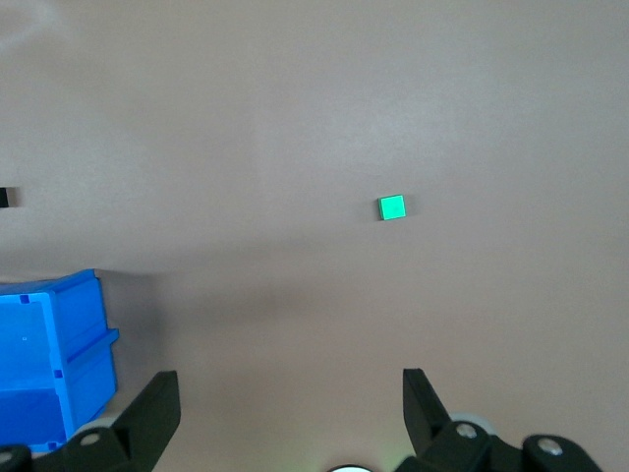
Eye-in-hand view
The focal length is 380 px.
[request] What's the distance from my viewpoint to the large blue bin located at 85,295? Say it as you would aloud.
[reply] sixty-four centimetres
[request] I want to know how far the surface at 48,204 is from the camera. Say it as you would aloud.
[reply] sixty-seven centimetres
[request] How far away from the viewer does the green cube located at 392,208 sit? Say it as you would aloud.
[reply] sixty-two centimetres
[request] How far does the surface at 410,132 lie from the point of view of this shot? Say it as you would aloud.
[reply] sixty-three centimetres
[request] Is the distance from the camera to the surface at 159,425 smaller than the distance from the camera to the surface at 556,353? Write 1 for yes and 0 for no.
[reply] 1
[request] Depth reading at the surface at 78,201? Say it as you would aloud.
[reply] sixty-seven centimetres
